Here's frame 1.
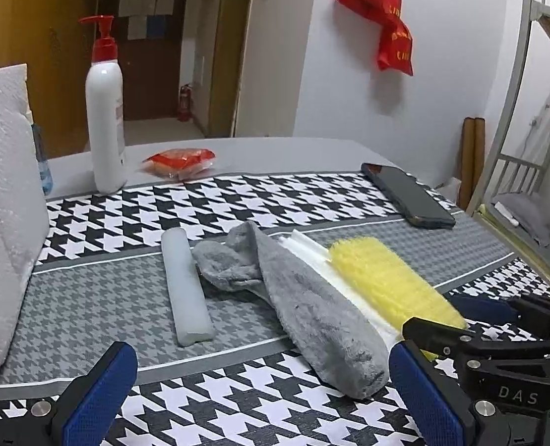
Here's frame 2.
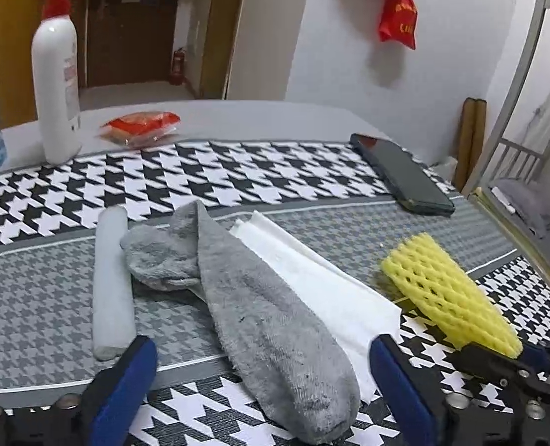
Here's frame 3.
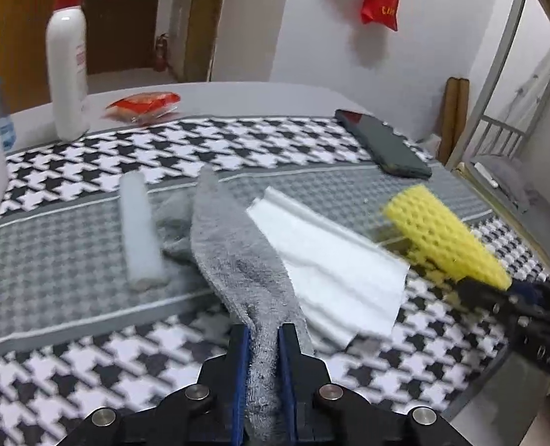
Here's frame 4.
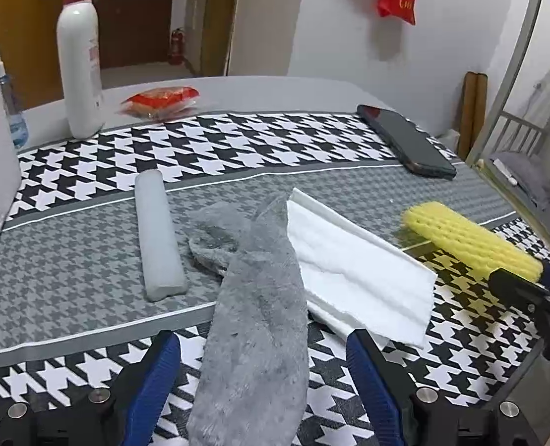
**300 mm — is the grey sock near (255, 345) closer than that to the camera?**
yes

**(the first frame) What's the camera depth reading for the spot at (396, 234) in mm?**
Approximately 314 mm.

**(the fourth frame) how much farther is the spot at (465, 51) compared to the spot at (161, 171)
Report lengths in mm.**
The spot at (465, 51) is farther by 1247 mm.

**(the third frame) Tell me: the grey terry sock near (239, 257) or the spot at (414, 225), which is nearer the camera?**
The grey terry sock near (239, 257) is nearer.

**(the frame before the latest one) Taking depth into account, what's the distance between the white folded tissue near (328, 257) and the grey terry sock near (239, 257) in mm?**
It comes to 73 mm.

